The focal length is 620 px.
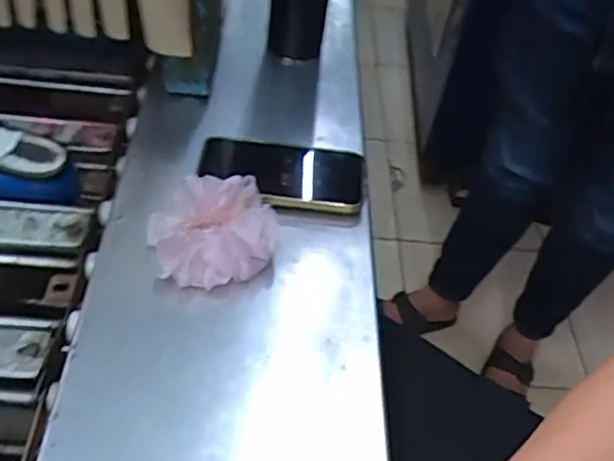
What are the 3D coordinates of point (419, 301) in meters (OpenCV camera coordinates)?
(0.244, 0.155, 1.362)

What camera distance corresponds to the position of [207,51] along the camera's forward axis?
665mm

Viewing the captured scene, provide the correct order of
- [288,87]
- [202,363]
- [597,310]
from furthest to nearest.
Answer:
[597,310] > [288,87] > [202,363]

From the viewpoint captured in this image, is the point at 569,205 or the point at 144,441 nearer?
the point at 144,441

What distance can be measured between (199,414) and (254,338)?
0.258 feet

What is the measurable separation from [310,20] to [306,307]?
0.367 m

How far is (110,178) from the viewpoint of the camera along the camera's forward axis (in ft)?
2.149

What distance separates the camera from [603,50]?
2.603 feet

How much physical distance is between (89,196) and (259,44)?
0.938 ft

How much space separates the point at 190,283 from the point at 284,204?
0.126m

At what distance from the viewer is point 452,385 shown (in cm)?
54.0

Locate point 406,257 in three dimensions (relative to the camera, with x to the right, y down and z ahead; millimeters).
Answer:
(251, 69, 1575)

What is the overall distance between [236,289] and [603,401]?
11.91 inches

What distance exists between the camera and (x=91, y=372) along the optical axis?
473mm

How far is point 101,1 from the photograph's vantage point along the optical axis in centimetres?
59.6

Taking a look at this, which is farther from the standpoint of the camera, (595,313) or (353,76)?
(595,313)

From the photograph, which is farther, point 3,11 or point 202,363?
point 3,11

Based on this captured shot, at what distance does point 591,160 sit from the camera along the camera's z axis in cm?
87.9

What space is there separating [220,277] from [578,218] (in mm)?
714

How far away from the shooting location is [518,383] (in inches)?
53.11

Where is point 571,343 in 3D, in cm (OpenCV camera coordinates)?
(58.4, 24.9, 137.8)

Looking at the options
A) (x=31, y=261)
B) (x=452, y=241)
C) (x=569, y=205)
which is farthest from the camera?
(x=452, y=241)

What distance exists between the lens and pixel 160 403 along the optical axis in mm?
462
